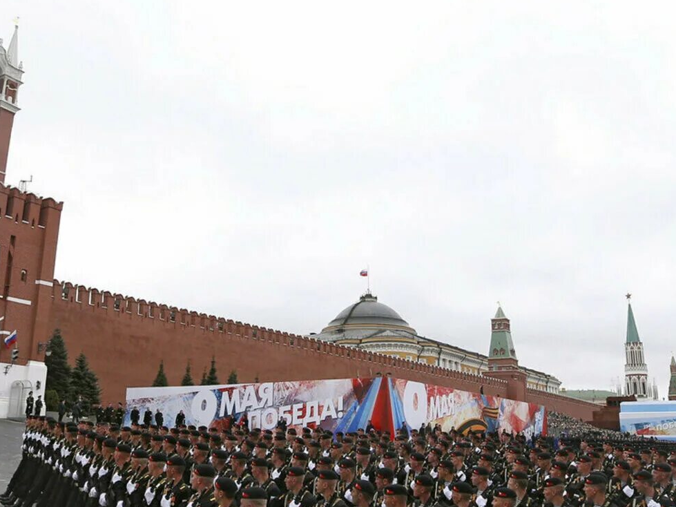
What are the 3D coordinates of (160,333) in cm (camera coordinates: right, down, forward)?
(-939, 425, 3891)

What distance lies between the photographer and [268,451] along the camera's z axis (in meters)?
11.3

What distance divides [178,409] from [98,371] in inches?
487

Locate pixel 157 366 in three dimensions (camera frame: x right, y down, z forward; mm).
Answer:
(-9340, 5844, 38144)

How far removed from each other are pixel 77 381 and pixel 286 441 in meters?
24.3

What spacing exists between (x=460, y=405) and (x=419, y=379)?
17.2 meters

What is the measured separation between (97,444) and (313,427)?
18449 mm

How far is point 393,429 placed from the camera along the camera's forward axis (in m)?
29.5

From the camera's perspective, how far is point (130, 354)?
37425 millimetres

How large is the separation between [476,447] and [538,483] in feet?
15.3

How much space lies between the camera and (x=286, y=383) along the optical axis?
27.6 metres

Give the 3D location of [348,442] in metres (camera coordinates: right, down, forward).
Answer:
(0.18, 3.46, 13.58)

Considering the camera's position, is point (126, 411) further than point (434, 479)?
Yes

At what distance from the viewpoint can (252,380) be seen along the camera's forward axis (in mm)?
42463

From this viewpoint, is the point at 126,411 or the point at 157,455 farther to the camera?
the point at 126,411

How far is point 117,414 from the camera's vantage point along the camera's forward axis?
21.8 m

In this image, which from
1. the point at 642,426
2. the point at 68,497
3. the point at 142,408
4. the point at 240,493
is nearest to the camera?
the point at 240,493

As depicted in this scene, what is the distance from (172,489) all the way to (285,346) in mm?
38545

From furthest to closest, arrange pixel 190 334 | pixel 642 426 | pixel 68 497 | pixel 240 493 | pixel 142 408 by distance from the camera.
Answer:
1. pixel 642 426
2. pixel 190 334
3. pixel 142 408
4. pixel 68 497
5. pixel 240 493

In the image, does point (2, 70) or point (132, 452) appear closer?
point (132, 452)

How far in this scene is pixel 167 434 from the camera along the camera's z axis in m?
10.5

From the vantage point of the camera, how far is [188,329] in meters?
40.3

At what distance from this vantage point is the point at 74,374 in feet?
112
